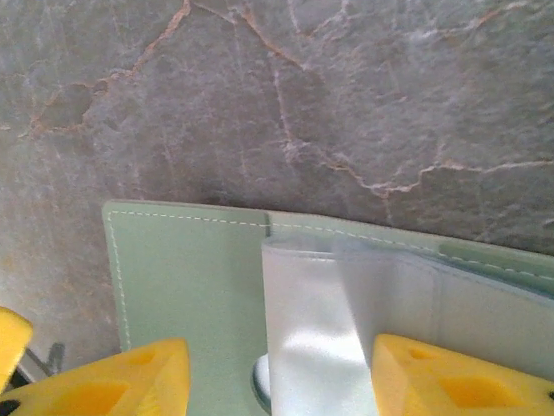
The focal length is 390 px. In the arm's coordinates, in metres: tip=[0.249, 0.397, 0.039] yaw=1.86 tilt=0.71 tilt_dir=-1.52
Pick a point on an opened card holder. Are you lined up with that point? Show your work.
Opened card holder: at (182, 280)
Where the gripper would land if lowered straight down: (309, 328)
Offset right in the image ≈ -0.058 m
Offset up in the image ≈ -0.006 m (as if seen from straight overhead; perspective puts the point's pixel above the landing spot)
Image right, in the arm's axes = (cos(yaw), sin(yaw)) = (cos(1.86), sin(1.86)) = (-0.285, 0.958)
Image up, in the arm's axes = (-sin(yaw), cos(yaw)) = (-0.958, -0.285)
Move = offset right · image right + offset up · image up = -0.058 · (-0.285, 0.958) + (-0.006) · (-0.958, -0.285) = (0.022, -0.054) m
Target = tip + move = (0.249, 0.397) + (0.022, -0.054) = (0.271, 0.343) m
Length of the move = √(0.022² + (-0.054)²) = 0.058 m
Lined up (within 0.02 m)? 0.058 ≥ 0.02, so no
